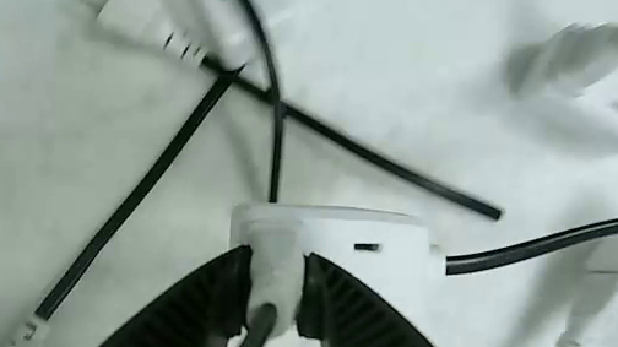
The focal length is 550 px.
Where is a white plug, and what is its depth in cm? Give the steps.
Position in the image: (578, 82)
Edge pixels: (591, 140), (596, 27)
Size in the image = sqrt((596 - 591)**2 + (140 - 27)**2) = 113 px
Physical size ~ 4.3 cm
Depth = focal length * physical size / size in the image = 550 * 4.3 / 113 = 20.9 cm
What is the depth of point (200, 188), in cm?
19.8
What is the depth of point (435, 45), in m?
0.211
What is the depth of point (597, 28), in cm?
18.9
